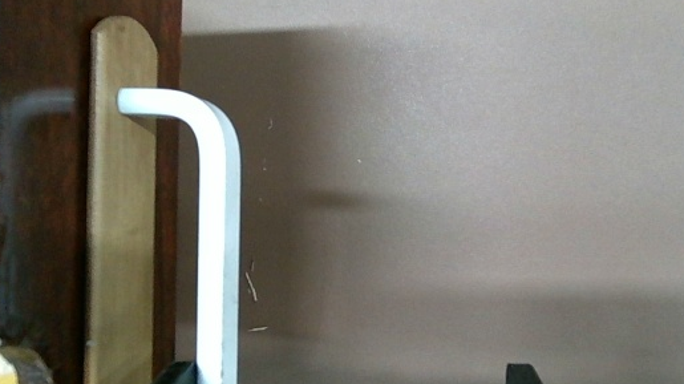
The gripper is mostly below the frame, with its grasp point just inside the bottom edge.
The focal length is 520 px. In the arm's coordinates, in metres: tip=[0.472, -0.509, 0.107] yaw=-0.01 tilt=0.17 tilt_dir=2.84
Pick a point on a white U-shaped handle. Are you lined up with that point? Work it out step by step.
White U-shaped handle: pixel (219, 162)
Spot straight below the gripper: (403, 286)
Error right in the picture: about -0.033 m
Error up in the picture: about 0.069 m
Picture right, in the arm's axes = (cos(yaw), sin(yaw)) = (cos(-0.01), sin(-0.01)) = (1.000, -0.010)
Picture up, in the arm's axes = (-sin(yaw), cos(yaw)) = (0.010, 1.000)
Move = error right * picture right + error up * picture up = -0.033 * (1.000, -0.010) + 0.069 * (0.010, 1.000) = (-0.032, 0.069) m
Target = tip + move = (0.472, -0.509) + (-0.032, 0.069) = (0.440, -0.440) m
Length of the move = sqrt((-0.032)^2 + 0.069^2) = 0.076 m
Lined up (within 0.02 m)? 0.076 >= 0.02, so no
